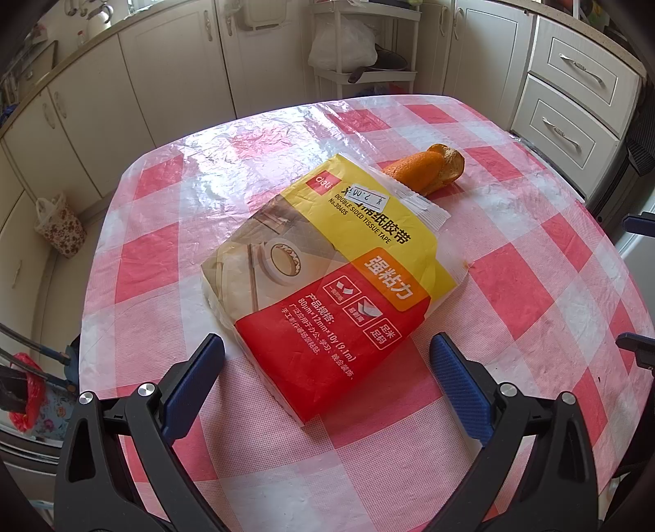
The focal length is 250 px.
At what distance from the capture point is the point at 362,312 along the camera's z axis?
10.4cm

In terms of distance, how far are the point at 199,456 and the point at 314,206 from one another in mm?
139

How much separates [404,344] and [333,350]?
0.038m

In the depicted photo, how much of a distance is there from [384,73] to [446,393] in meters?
0.970

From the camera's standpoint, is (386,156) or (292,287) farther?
(386,156)

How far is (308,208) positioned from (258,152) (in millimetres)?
123

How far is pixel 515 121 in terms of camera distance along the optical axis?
0.515 m

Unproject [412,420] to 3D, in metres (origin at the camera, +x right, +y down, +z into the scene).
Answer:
(0.038, 0.068, 0.092)

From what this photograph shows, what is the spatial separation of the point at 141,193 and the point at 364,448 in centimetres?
26.3

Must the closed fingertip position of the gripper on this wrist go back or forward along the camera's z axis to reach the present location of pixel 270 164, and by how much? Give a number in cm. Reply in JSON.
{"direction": "forward", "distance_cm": 6.8}

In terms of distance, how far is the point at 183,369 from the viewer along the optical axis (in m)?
0.078

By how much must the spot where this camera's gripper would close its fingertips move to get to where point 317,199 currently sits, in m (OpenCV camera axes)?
(-0.005, -0.070, 0.000)

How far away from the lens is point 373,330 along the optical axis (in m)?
0.101

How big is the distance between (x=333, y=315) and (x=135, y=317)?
0.120 m

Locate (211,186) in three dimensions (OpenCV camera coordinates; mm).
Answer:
(-94, -65, 184)

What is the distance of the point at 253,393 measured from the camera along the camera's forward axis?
0.328 feet

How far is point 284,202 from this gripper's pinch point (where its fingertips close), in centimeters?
7.4

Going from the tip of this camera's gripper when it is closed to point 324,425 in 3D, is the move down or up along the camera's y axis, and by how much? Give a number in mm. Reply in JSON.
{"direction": "down", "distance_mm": 34}

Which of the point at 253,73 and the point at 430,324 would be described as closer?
the point at 430,324

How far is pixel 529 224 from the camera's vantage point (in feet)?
0.516

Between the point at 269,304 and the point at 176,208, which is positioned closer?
the point at 269,304

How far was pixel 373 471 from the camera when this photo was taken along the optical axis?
0.079 metres

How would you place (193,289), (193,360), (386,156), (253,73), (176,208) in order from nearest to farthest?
(193,360) → (193,289) → (176,208) → (386,156) → (253,73)

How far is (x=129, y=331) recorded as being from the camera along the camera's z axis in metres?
0.113

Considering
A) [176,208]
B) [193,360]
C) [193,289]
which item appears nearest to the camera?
[193,360]

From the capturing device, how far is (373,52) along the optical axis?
0.606 m

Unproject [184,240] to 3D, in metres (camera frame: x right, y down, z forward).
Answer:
(-0.097, -0.018, 0.152)
